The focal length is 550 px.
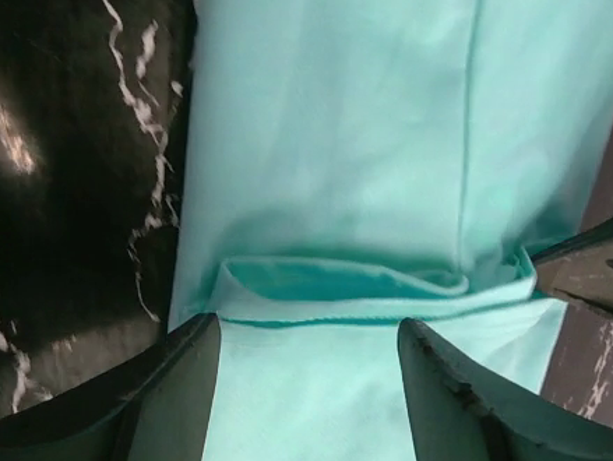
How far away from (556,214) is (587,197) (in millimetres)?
38

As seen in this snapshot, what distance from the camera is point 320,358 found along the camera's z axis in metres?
0.19

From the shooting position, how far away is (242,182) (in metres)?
0.15

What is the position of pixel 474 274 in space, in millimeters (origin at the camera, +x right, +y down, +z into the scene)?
(71, 19, 230)

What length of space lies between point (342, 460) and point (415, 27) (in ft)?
0.55

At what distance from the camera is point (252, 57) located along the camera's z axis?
14.1 cm

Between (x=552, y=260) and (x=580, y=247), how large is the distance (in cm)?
1.4

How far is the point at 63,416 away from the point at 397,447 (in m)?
0.20

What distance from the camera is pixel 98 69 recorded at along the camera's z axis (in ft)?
0.40

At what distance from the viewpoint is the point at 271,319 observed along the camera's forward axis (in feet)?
0.55

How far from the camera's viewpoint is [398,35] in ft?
0.55

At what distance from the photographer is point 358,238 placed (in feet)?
0.61

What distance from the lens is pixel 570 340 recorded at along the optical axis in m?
0.37

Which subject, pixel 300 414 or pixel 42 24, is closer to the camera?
pixel 42 24

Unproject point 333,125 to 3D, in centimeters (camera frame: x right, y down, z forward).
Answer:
(0.8, -3.1, 16.5)

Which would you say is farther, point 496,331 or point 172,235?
point 496,331

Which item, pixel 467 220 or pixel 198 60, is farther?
pixel 467 220

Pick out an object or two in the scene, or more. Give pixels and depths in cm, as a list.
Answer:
- cloth (341,127): 16.7 cm
